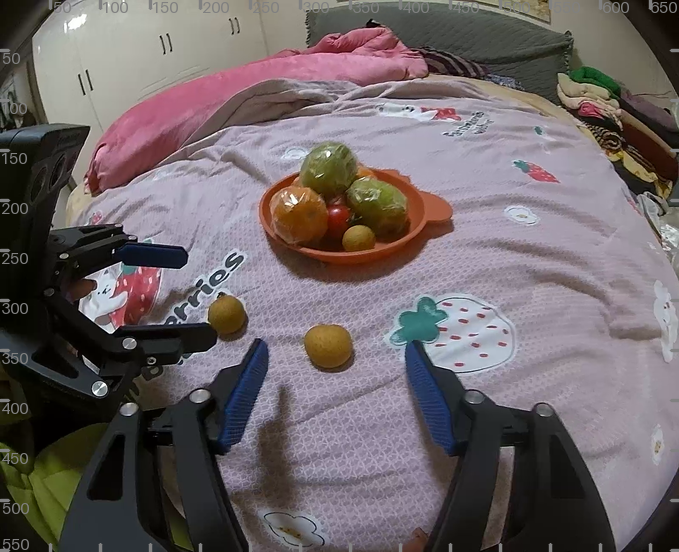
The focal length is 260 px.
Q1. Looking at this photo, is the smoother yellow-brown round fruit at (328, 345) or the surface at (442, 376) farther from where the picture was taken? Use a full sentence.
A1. Between the smoother yellow-brown round fruit at (328, 345) and the surface at (442, 376), the object deeper in the scene is the smoother yellow-brown round fruit at (328, 345).

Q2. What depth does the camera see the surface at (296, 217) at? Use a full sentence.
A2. The surface at (296, 217) is at a depth of 0.165 m.

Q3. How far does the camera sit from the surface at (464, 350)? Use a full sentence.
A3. The camera sees the surface at (464, 350) at a depth of 0.131 m.

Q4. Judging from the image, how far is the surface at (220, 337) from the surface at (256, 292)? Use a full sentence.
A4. The surface at (220, 337) and the surface at (256, 292) are 0.043 m apart.

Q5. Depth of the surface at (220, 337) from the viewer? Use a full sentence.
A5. From the viewpoint of this photo, the surface at (220, 337) is 0.164 m away.

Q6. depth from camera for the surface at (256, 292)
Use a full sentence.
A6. The surface at (256, 292) appears at a camera distance of 0.184 m.

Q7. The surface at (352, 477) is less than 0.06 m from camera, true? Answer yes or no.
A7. No.

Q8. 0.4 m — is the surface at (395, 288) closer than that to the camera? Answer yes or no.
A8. Yes.

